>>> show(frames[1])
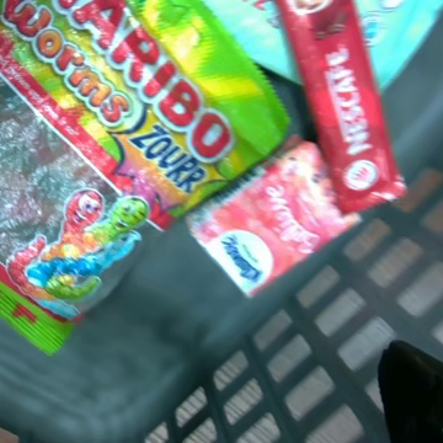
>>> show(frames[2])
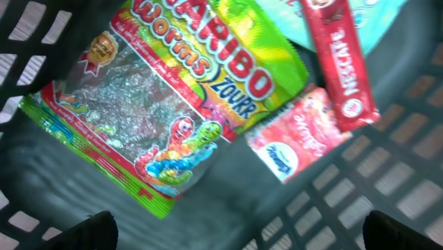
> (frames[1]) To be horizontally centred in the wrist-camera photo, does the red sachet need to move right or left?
Left.
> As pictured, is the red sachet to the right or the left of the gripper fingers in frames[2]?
Right.
